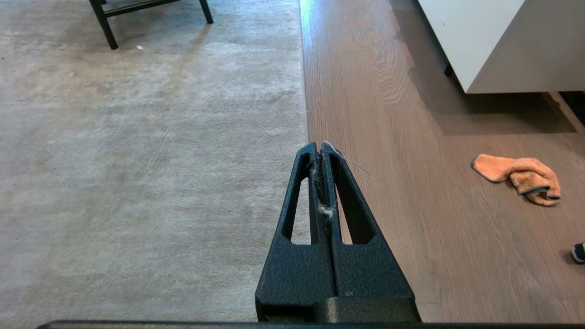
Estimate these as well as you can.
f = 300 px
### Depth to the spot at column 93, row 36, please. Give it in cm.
122 cm

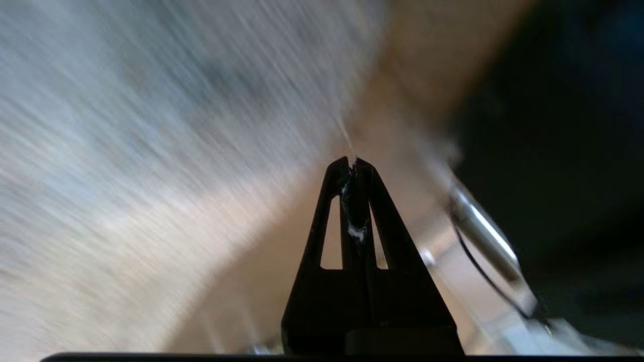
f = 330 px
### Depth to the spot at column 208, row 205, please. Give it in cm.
19 cm

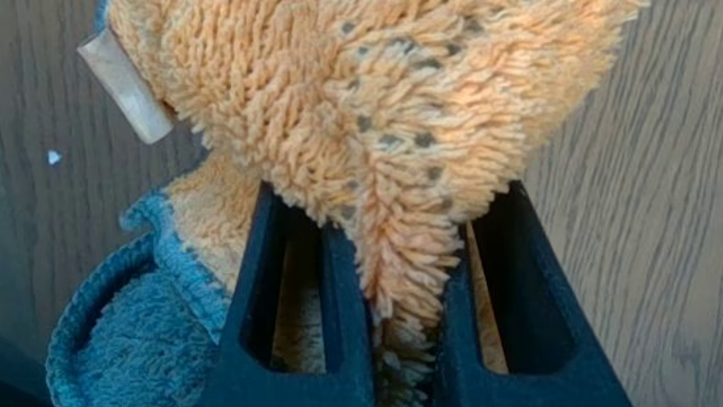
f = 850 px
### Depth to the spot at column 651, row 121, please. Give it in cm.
44 cm

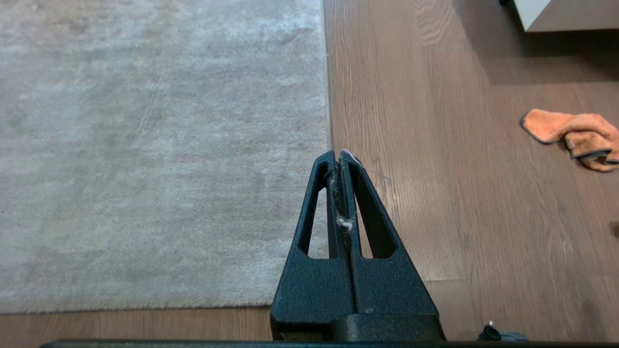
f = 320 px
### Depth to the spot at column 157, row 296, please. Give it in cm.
64 cm

